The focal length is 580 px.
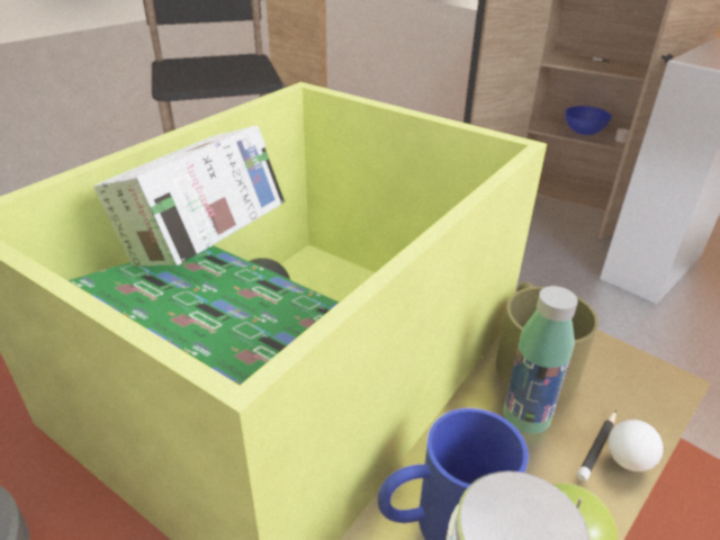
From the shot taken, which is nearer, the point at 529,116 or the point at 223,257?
the point at 223,257

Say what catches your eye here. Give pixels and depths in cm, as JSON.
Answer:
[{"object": "mug", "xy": [464, 457], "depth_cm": 47.4}, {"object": "bottle", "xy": [541, 361], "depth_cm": 49.1}, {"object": "pencil", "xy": [596, 448], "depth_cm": 51.9}, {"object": "box", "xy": [191, 197], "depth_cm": 45.5}]

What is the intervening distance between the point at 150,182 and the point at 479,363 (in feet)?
1.236

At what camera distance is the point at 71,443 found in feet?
1.624

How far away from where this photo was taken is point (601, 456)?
52.2cm

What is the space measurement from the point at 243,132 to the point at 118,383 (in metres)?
0.239

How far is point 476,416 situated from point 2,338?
1.248 ft

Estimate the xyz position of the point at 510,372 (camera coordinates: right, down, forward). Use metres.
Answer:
(0.151, 0.103, 0.581)

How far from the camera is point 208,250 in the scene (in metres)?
0.536

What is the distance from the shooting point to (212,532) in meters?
0.385

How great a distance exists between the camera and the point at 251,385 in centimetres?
29.0

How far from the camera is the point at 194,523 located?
399 millimetres

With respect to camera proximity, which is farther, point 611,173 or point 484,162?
point 611,173

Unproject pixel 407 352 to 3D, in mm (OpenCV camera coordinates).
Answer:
(36, 62, 433)

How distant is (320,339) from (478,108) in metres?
1.918

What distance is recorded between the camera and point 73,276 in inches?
20.02

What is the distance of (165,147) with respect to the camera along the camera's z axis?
54.2 centimetres
